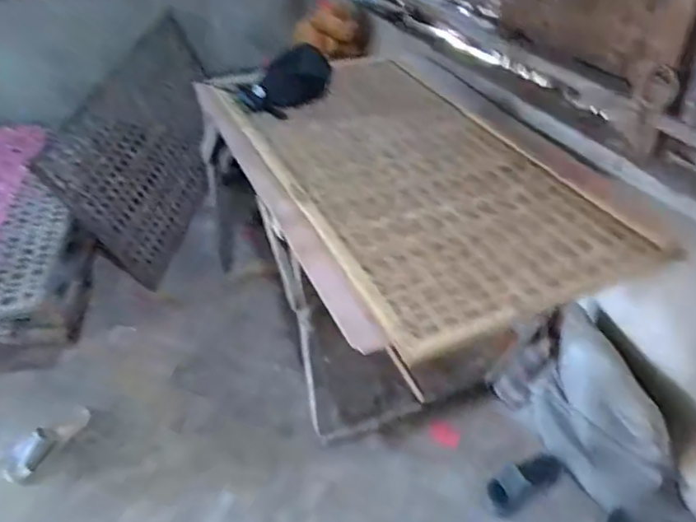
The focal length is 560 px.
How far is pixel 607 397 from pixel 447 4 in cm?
143.9

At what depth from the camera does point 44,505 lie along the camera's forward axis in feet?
4.603

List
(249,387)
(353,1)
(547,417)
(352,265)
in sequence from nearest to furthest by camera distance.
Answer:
(352,265)
(547,417)
(249,387)
(353,1)

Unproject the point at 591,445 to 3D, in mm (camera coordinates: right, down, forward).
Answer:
(675, 512, 1523)

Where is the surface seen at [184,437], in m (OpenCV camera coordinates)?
(-0.442, 0.481, 1.570)

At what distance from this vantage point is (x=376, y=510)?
1400 mm

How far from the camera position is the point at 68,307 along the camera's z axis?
1963mm

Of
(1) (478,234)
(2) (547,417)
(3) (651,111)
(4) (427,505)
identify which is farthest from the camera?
(2) (547,417)

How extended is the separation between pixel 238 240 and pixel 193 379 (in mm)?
611

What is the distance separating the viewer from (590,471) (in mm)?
1525

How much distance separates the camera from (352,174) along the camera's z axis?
128.4 centimetres

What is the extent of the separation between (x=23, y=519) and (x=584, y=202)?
149.6 cm

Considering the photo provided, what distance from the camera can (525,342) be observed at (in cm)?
173.5

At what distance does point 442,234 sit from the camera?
1.106 meters

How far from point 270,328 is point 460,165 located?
96.3 centimetres

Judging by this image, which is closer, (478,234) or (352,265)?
(352,265)

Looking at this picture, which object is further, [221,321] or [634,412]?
[221,321]

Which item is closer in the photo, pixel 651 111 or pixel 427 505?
pixel 651 111

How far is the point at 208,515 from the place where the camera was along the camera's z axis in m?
1.444

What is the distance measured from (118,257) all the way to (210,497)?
1.006 meters

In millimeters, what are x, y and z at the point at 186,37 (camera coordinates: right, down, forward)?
(-726, -1010, 2601)

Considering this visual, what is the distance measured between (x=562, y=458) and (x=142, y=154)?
1.883m

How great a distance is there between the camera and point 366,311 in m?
0.915
